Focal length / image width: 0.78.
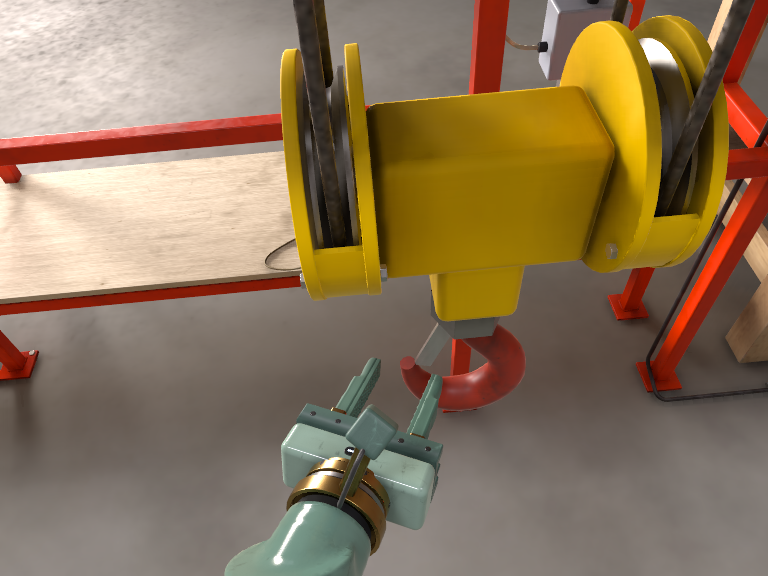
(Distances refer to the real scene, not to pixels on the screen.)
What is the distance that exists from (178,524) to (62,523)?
0.226m

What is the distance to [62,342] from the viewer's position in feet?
4.689

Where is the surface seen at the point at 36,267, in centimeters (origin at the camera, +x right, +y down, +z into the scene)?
(-71.8, -4.2, 124.5)

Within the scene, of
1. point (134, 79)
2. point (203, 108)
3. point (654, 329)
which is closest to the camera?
point (654, 329)

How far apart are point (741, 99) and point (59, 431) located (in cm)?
141.4

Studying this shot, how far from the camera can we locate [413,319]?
4.664 ft

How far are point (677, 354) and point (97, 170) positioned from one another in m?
1.358

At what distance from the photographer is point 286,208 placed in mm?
1324

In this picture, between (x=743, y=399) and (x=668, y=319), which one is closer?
(x=668, y=319)

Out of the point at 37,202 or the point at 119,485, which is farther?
the point at 37,202

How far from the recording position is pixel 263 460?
3.979ft

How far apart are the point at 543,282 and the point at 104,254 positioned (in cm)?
99.9

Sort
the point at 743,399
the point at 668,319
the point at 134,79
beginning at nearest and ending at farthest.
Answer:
the point at 668,319, the point at 743,399, the point at 134,79

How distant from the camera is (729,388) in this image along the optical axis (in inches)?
49.79

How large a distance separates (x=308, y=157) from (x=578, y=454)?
1053 millimetres

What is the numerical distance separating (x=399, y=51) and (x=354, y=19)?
0.315 metres

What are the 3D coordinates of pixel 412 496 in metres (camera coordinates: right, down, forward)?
(0.019, 0.142, 0.412)

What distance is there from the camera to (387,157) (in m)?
0.334

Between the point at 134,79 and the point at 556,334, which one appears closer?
the point at 556,334

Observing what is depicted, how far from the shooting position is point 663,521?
43.25 inches

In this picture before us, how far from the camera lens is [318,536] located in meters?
0.367

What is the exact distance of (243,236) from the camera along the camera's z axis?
4.180 feet

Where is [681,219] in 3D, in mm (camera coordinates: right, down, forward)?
(158, -36, 321)
